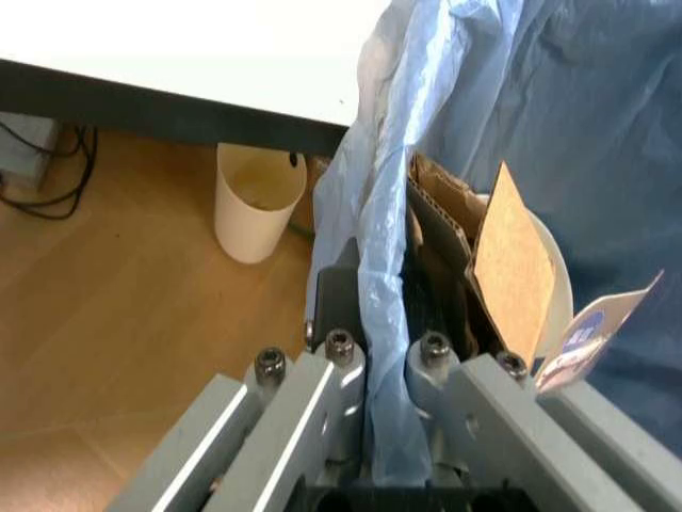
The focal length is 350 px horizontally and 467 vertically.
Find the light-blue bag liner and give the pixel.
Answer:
[388,321]

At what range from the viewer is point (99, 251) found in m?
0.859

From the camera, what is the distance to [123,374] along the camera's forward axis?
0.786 meters

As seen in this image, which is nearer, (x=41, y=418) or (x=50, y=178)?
(x=41, y=418)

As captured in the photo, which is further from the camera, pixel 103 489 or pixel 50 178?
pixel 50 178

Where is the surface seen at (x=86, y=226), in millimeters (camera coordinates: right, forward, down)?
(-638, 867, -59)

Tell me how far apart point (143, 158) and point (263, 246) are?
0.409 m

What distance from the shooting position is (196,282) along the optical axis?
930 millimetres

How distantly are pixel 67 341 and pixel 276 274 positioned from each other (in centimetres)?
51.1

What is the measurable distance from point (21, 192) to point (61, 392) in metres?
0.393

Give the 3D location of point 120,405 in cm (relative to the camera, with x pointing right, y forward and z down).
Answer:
(-48.5, 76.4, 24.8)

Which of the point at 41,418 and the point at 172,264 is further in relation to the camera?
the point at 172,264

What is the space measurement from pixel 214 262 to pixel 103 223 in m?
0.284

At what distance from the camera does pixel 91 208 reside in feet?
2.907

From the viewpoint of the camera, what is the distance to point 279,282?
1031 millimetres

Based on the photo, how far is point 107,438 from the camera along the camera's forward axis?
73.2 centimetres

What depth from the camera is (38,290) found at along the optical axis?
0.777 meters

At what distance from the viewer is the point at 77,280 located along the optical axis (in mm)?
816
